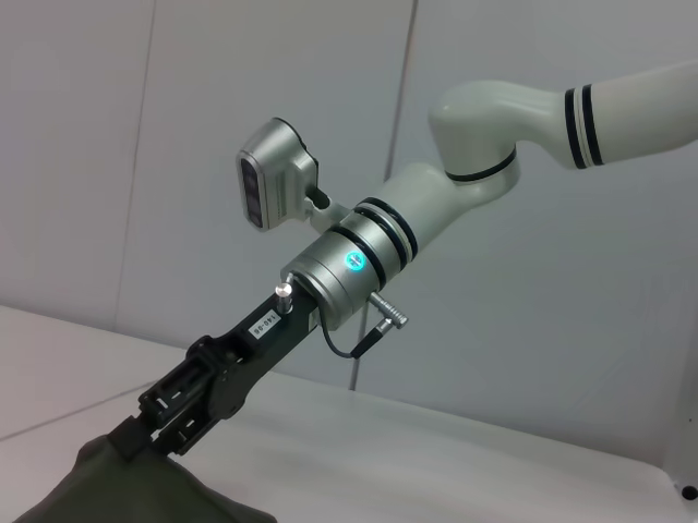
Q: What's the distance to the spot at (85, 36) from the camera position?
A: 92.4 cm
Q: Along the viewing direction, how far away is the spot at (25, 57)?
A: 95.5 cm
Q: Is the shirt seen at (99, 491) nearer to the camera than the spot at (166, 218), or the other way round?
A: The shirt seen at (99, 491)
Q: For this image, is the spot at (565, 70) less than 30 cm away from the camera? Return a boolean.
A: False
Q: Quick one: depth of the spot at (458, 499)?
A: 57.0 cm
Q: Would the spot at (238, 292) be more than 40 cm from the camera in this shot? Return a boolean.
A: True
